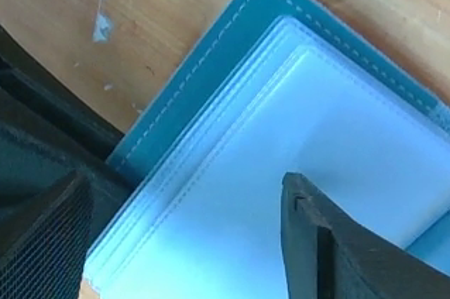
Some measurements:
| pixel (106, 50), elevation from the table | 0.000 m |
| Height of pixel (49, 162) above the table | 0.051 m |
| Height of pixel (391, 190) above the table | 0.019 m |
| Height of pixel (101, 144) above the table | 0.032 m |
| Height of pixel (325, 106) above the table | 0.030 m |
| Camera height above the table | 0.172 m |
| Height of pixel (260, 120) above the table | 0.036 m |
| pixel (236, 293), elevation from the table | 0.030 m |
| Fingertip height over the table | 0.042 m |
